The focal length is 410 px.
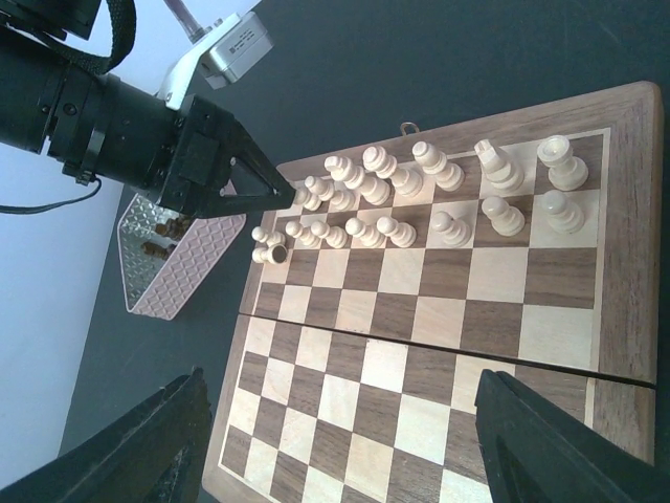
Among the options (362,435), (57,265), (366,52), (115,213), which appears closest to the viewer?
(362,435)

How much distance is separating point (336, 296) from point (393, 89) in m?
0.186

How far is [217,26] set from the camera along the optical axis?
244 millimetres

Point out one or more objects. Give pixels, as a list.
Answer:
- pink-patterned tin [169,253]

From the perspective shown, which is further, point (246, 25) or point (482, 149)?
point (246, 25)

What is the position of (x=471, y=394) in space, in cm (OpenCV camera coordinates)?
(7.2, 7.3, 21.0)

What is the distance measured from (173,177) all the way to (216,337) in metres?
0.230

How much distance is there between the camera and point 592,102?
212 mm

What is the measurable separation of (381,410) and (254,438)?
0.385 ft

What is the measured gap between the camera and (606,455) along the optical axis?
0.057 meters

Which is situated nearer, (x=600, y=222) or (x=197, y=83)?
(x=600, y=222)

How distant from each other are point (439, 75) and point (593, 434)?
309mm

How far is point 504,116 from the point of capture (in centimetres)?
24.4

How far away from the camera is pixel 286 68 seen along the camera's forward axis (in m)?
0.481

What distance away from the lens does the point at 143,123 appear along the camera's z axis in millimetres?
229

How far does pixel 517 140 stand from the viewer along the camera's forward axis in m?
0.233

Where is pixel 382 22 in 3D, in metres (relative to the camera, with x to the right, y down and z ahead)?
(0.049, -0.218, 0.386)

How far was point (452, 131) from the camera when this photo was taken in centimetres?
26.6
